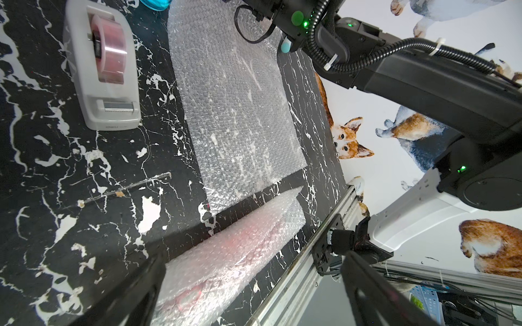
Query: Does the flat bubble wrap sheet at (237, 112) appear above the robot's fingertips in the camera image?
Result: yes
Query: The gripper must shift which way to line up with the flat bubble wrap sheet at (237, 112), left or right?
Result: left
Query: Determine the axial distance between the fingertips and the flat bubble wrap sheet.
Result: about 30.2 centimeters
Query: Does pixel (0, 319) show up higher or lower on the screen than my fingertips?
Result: lower
